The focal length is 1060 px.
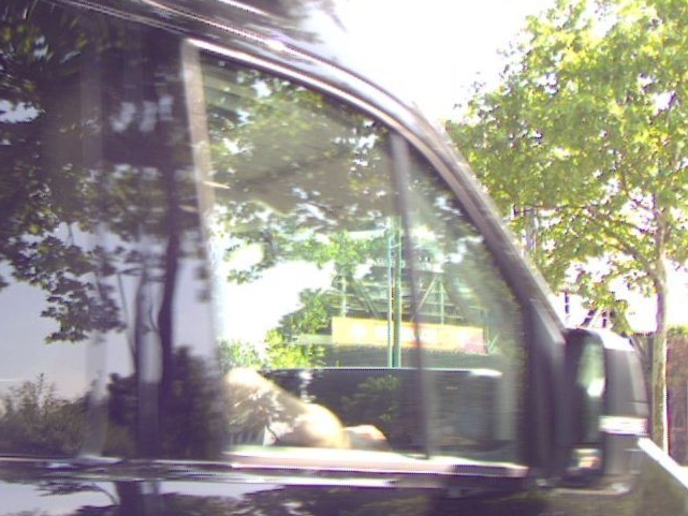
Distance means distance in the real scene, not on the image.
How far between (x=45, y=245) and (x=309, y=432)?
2.09ft

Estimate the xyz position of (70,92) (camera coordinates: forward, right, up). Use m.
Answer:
(1.70, -0.44, 0.26)

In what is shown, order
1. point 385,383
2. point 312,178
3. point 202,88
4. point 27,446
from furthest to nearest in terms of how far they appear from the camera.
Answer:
point 312,178, point 385,383, point 202,88, point 27,446

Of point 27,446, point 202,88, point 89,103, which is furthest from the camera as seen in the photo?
point 202,88

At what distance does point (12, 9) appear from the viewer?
1643 millimetres

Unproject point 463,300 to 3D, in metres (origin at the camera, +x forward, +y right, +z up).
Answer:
(2.48, 0.25, -0.10)

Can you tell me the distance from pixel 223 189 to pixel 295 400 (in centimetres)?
97

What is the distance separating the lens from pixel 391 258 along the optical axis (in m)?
2.11

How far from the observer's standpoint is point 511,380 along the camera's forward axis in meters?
2.42

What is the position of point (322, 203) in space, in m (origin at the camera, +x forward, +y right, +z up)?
(2.77, -0.06, 0.13)

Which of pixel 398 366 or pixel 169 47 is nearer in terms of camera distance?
pixel 169 47

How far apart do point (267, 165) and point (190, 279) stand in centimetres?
104

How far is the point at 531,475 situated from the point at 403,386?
1.01ft

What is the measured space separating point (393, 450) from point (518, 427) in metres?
0.39

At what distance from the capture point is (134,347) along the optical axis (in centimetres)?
166

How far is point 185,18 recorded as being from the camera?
1.83 metres

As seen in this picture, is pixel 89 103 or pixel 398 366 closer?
pixel 89 103

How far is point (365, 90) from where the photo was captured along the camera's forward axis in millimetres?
2189

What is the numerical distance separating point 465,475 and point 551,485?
0.18 meters

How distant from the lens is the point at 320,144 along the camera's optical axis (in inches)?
99.0

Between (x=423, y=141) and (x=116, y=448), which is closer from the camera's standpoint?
(x=116, y=448)

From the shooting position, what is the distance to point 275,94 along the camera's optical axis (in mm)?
2168

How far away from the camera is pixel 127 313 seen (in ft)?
5.44
